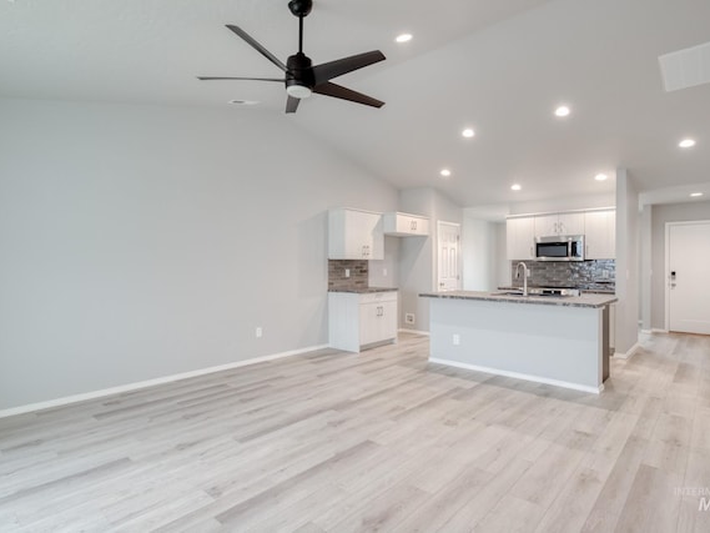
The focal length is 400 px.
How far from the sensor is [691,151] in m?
4.68

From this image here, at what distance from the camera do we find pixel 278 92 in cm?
429

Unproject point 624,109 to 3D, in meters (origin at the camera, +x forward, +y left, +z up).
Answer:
(4.05, -2.79, 1.62)

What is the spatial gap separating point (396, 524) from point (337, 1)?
10.3ft

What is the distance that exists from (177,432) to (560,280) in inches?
257

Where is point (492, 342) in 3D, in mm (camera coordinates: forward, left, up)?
(4637, -1608, -890)

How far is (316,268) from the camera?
19.8 feet

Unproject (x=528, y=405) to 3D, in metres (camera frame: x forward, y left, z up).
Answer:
(3.61, -1.59, -1.26)

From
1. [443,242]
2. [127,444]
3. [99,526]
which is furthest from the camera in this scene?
[443,242]

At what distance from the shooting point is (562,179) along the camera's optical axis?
19.7ft

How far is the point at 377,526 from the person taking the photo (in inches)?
78.4

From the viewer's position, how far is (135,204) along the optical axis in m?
4.26

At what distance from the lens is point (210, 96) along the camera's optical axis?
4251mm

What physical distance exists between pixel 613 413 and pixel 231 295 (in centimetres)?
421

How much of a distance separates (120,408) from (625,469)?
4022 millimetres

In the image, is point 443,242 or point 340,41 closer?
point 340,41

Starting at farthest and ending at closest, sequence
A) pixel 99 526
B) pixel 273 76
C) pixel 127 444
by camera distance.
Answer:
1. pixel 273 76
2. pixel 127 444
3. pixel 99 526

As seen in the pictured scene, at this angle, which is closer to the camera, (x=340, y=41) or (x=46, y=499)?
(x=46, y=499)

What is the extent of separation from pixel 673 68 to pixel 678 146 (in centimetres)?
164

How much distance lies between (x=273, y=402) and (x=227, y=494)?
148cm

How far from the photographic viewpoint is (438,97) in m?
4.49

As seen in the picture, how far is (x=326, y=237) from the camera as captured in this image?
6.16 metres

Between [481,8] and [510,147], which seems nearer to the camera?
[481,8]
